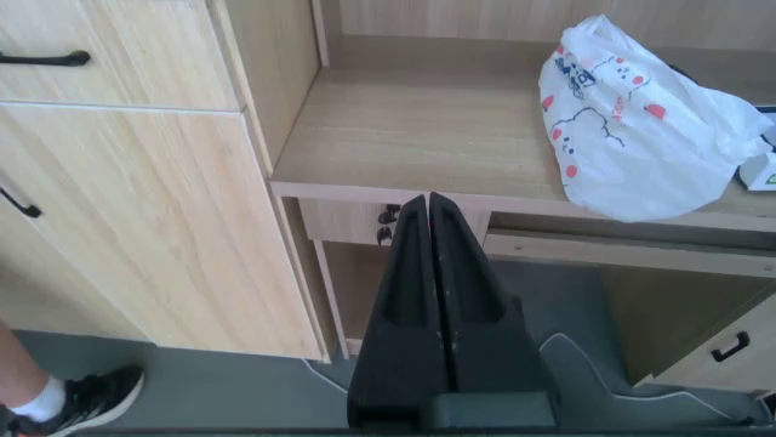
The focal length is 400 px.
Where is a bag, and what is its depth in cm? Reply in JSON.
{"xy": [656, 135], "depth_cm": 42.4}
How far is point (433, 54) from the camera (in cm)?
70.4
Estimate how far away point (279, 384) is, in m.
0.868
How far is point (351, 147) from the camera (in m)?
0.546
